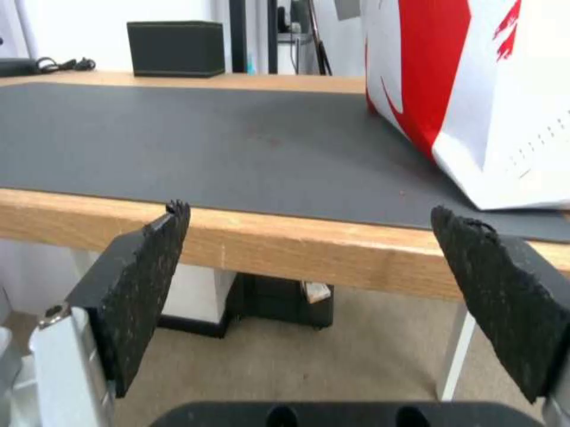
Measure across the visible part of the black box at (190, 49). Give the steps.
Physical size ≈ 23.0 cm
Opposite edges: (130, 49), (223, 49)
Size in the image = 223 - 130 = 93 px
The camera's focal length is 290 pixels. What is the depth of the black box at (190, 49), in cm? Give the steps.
Depth = focal length × physical size / size in the image = 290 × 23.0 / 93 = 71.7 cm
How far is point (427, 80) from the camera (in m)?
0.213
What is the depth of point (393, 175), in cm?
24.3
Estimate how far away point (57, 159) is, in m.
0.280
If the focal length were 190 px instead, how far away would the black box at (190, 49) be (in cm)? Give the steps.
Depth = focal length × physical size / size in the image = 190 × 23.0 / 93 = 47.0 cm
